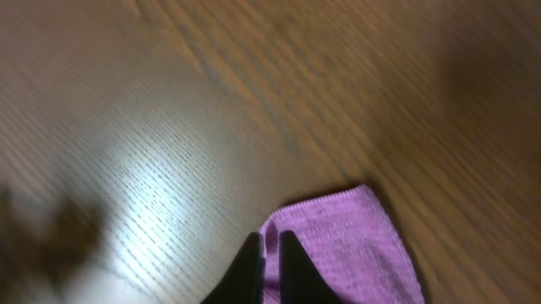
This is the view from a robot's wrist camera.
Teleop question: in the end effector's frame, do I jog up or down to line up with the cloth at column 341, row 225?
Down.
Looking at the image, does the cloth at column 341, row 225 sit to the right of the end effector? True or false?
True.
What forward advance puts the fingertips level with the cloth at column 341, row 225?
0.110 m.
